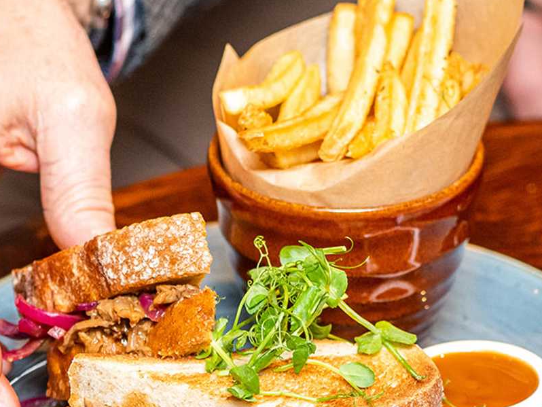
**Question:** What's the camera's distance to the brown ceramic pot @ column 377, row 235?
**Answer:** approximately 73.2 cm

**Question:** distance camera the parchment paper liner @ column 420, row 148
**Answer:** approximately 73.1 cm

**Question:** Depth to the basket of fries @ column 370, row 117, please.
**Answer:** approximately 78.9 cm

